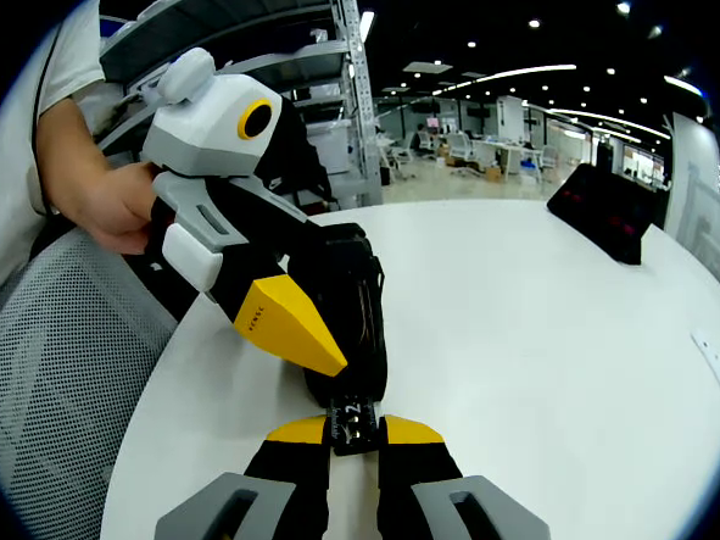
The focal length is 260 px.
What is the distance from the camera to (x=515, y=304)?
0.642 feet

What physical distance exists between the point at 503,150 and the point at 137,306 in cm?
512.2

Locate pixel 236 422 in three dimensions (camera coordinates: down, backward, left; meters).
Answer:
(0.095, -0.128, 0.078)

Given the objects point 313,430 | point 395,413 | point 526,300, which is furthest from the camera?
point 526,300

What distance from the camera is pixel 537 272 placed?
0.759 ft

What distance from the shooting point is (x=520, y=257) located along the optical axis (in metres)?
0.260

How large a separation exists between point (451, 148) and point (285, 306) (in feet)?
17.255

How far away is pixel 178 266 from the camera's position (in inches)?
3.81

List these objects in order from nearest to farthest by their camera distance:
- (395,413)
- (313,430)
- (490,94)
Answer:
(313,430)
(395,413)
(490,94)

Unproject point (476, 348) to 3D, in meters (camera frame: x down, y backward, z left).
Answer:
(0.054, -0.163, -0.083)

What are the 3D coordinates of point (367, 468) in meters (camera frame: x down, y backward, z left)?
(0.100, -0.102, -0.004)

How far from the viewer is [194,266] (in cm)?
9.6

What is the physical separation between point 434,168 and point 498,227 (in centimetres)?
443.8

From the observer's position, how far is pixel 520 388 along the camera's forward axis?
5.01 inches

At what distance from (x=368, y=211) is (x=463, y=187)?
3.493m

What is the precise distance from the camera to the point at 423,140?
4.898m

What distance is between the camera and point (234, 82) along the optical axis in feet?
0.310

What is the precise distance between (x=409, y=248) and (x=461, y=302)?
11.3cm

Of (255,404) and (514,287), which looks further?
(514,287)

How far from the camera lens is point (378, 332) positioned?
122 mm

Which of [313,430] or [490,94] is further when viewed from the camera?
[490,94]

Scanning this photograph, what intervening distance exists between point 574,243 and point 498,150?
487.1 centimetres

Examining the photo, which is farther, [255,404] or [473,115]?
[473,115]
